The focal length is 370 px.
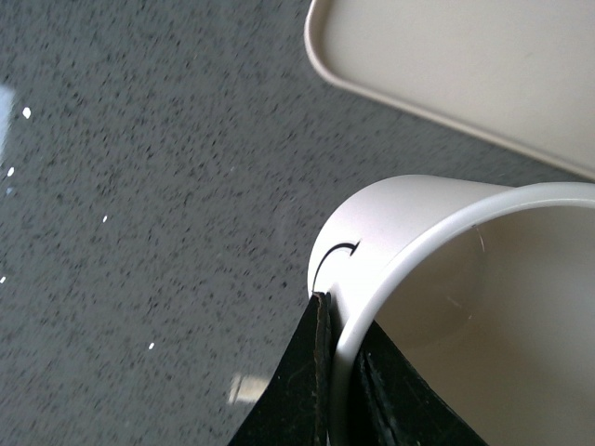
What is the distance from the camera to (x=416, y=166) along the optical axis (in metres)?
0.246

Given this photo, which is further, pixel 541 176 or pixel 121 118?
pixel 541 176

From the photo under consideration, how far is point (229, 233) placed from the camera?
0.238 metres

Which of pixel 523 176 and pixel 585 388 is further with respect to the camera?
pixel 523 176

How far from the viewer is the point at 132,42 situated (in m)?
0.226

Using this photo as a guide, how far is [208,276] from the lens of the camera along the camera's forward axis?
9.40 inches

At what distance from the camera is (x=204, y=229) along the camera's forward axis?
0.777 ft

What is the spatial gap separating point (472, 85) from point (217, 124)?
17.0cm

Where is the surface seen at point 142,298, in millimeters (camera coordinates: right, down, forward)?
(-98, 45, 236)

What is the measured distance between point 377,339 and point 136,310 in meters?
0.200

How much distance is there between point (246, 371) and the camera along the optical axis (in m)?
0.245

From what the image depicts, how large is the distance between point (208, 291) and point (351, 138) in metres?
0.136

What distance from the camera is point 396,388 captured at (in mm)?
66

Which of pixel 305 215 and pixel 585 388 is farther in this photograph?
pixel 305 215

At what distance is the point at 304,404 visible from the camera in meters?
0.062

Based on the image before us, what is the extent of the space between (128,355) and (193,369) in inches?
1.68

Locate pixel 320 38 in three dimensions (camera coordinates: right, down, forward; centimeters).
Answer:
(1.5, -12.0, 23.3)
